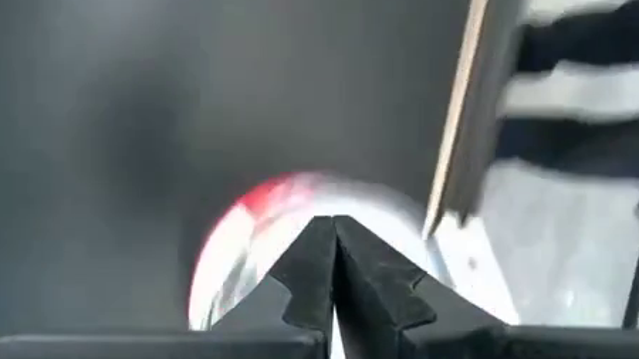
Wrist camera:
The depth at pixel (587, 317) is 152.1 cm.
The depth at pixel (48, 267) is 14.8 cm.
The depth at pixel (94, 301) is 15.6 cm.
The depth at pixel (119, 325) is 16.1 cm.
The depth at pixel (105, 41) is 14.2 cm.
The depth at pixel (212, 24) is 15.4 cm.
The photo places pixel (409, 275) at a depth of 7.6 cm.
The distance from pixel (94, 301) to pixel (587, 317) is 169.6 cm.
